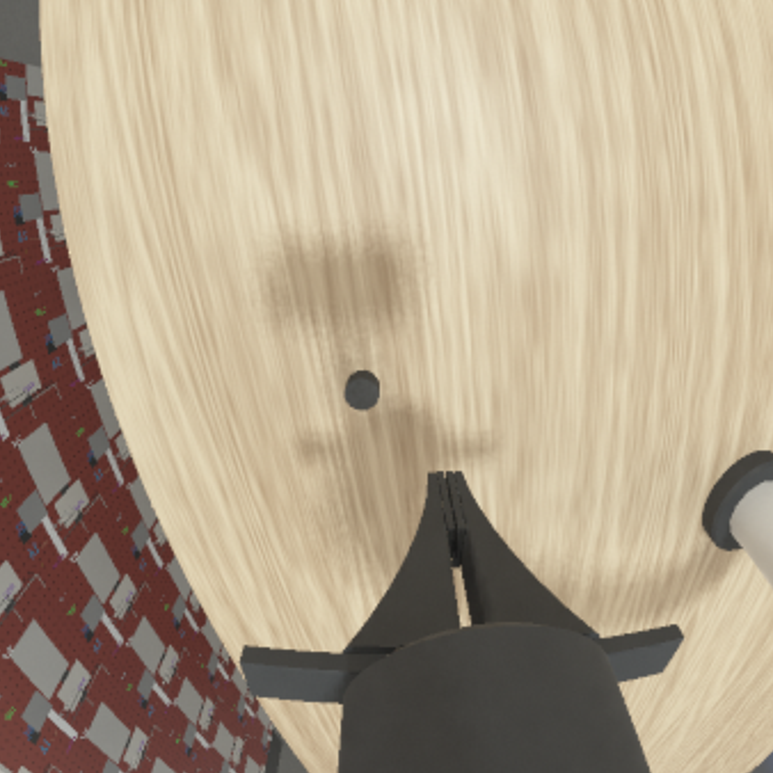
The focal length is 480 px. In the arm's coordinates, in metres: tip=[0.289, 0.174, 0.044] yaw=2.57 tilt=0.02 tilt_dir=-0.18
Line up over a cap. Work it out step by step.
Cap: at (362, 389)
Spot straight below the gripper: (425, 375)
Error right in the image ≈ -0.036 m
Error up in the image ≈ -0.004 m
Image right, in the arm's axes = (cos(yaw), sin(yaw)) = (cos(2.57), sin(2.57)) = (-0.841, 0.541)
Image up, in the arm's axes = (-sin(yaw), cos(yaw)) = (-0.541, -0.841)
Move = error right × image right + error up × image up = -0.036 × (-0.841, 0.541) + (-0.004) × (-0.541, -0.841) = (0.032, -0.016) m
Goal = tip + move = (0.289, 0.174) + (0.032, -0.016) = (0.321, 0.158) m
Distance to move = √(0.032² + (-0.016)²) = 0.036 m
Lined up before moving (within 0.02 m)? 0.036 ≥ 0.02, so no
